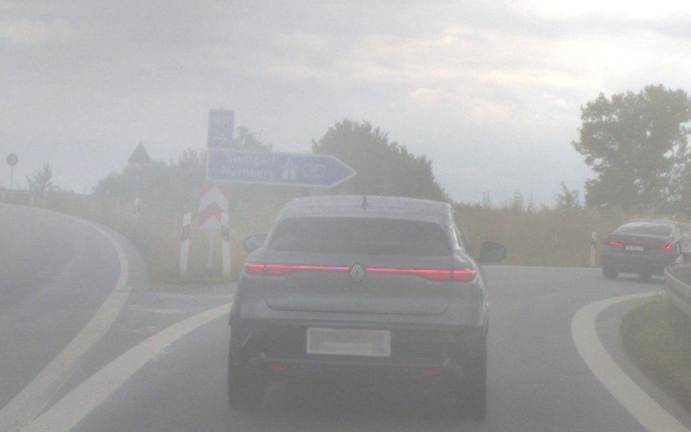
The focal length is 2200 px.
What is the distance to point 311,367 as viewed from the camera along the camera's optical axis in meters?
13.8

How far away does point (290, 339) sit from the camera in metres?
13.8

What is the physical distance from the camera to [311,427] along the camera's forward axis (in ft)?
45.1

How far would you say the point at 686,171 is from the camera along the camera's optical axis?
36.3 m

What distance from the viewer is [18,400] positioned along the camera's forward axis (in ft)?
50.0

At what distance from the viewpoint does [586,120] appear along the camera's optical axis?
36.4m

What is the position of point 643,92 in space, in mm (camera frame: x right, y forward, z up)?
(4928, 36319, 2030)

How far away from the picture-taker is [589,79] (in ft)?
120

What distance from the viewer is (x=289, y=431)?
13.8m

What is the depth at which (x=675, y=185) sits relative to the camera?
36.3 meters
